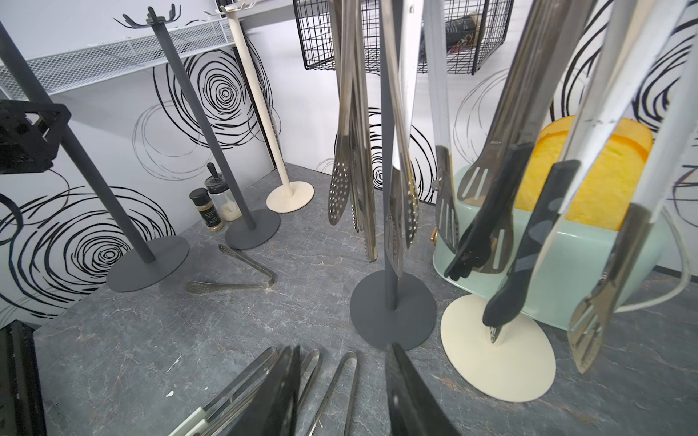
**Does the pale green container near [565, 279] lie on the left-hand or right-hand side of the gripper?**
right

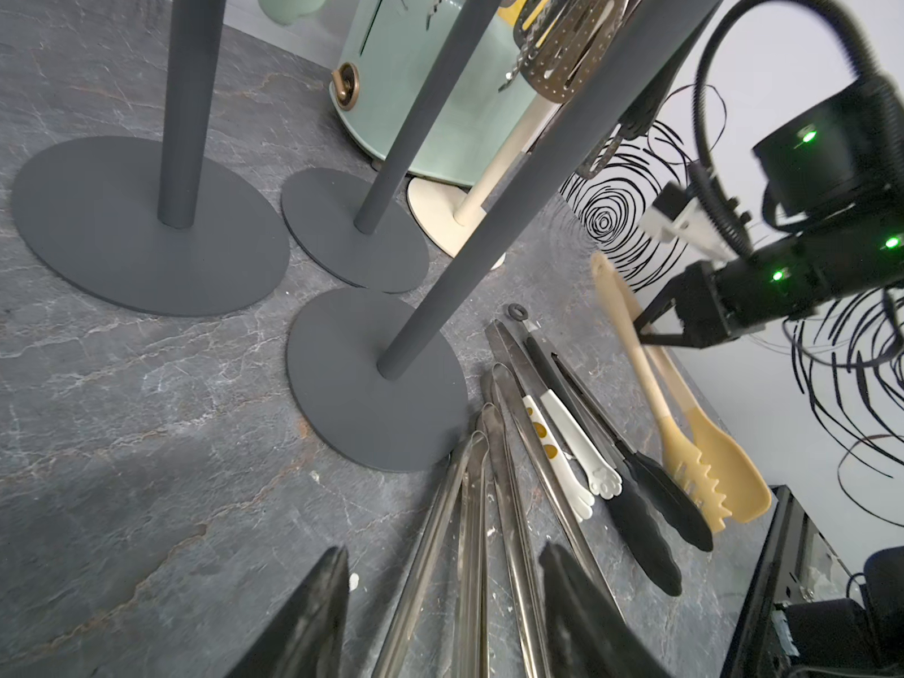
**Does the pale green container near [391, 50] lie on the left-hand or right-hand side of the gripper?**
left

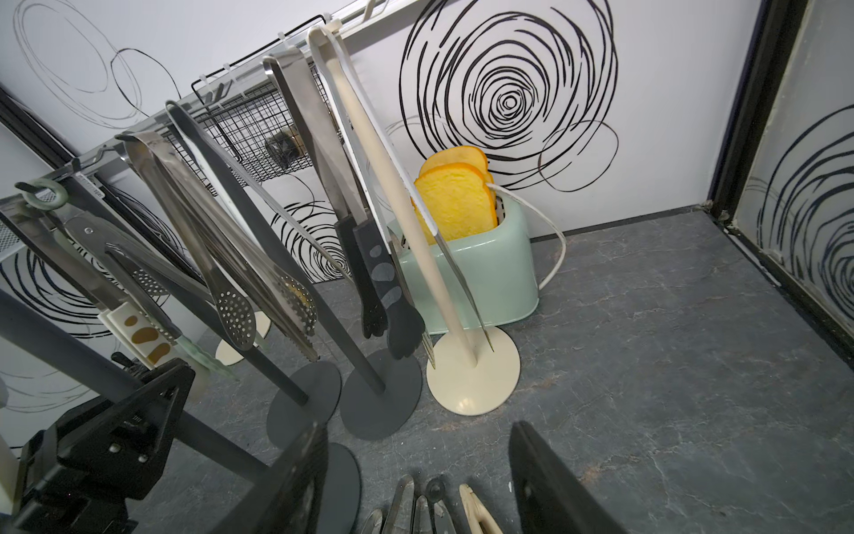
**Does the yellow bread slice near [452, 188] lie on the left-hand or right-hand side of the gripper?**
right

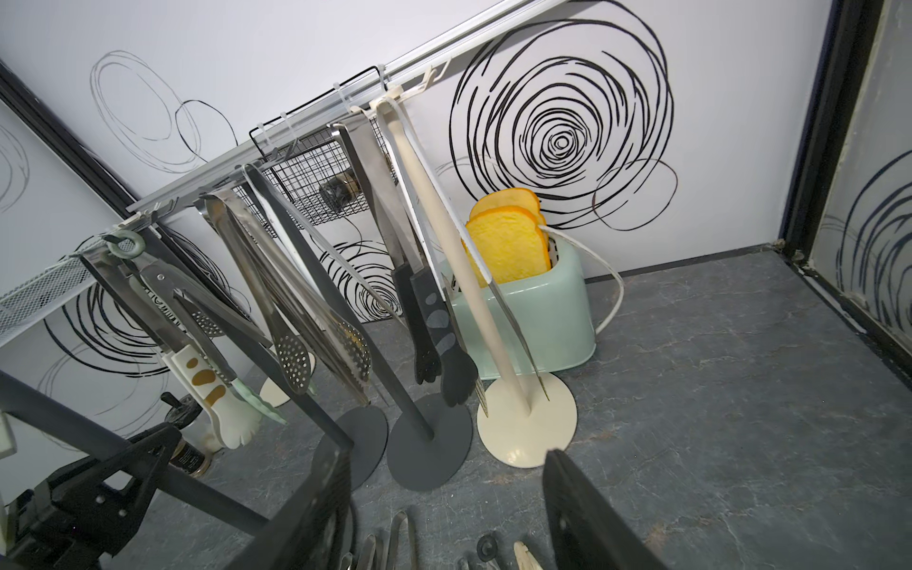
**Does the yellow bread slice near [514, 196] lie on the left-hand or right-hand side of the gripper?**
right

